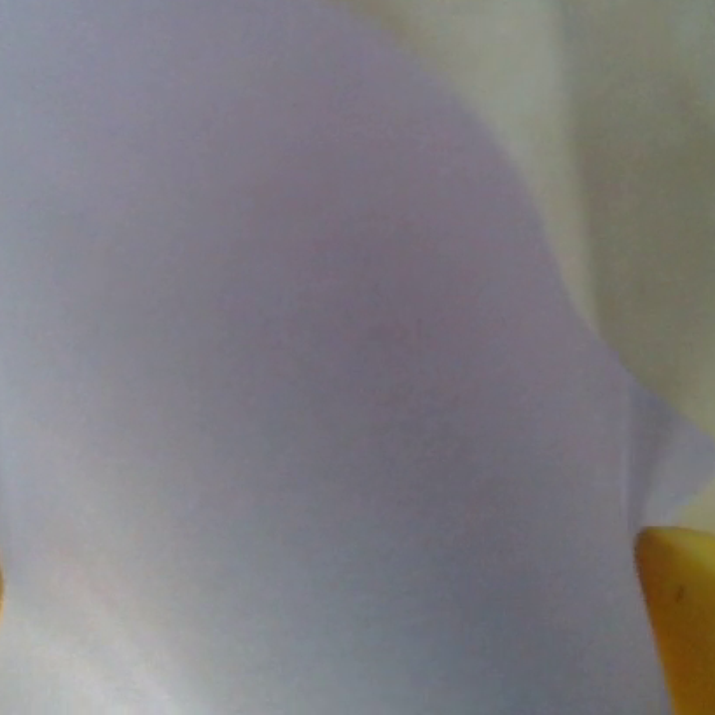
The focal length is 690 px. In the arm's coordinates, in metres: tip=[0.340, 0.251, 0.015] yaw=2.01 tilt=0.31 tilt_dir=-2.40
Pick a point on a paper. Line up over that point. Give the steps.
Paper: pixel (277, 331)
Spot straight below the gripper: (319, 539)
Gap right in the image ≈ -0.005 m
Gap up in the image ≈ 0.031 m
Image right, in the arm's axes = (cos(yaw), sin(yaw)) = (cos(2.01), sin(2.01)) = (-0.425, 0.905)
Image up, in the arm's axes = (-sin(yaw), cos(yaw)) = (-0.905, -0.425)
Move = gap right × image right + gap up × image up = -0.005 × (-0.425, 0.905) + 0.031 × (-0.905, -0.425) = (-0.026, -0.018) m
New position = tip + move = (0.340, 0.251) + (-0.026, -0.018) = (0.314, 0.233) m
Length of the move = √((-0.026)² + (-0.018)²) = 0.032 m
Lined up before the move (within 0.02 m)? 0.032 ≥ 0.02, so no
